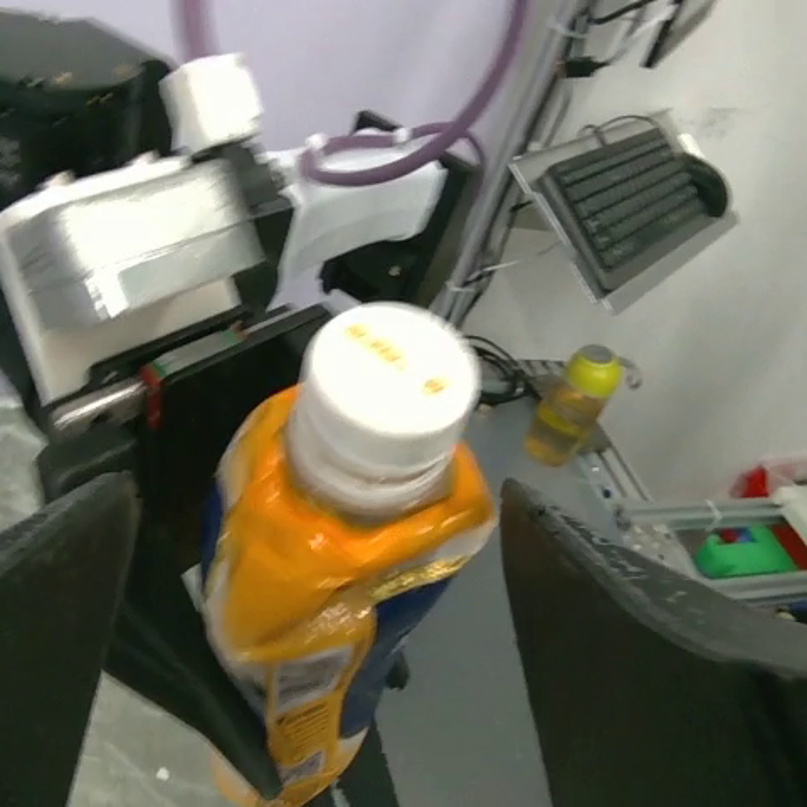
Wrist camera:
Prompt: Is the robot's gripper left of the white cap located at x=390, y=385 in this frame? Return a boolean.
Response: true

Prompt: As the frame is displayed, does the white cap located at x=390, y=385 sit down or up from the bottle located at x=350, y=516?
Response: up

